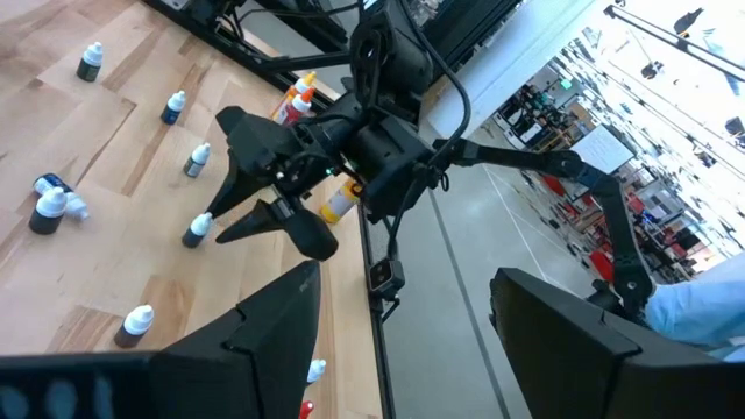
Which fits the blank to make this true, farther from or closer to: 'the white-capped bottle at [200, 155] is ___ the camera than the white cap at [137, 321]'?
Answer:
farther from
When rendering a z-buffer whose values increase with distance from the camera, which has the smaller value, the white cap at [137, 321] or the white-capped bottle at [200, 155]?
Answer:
the white cap
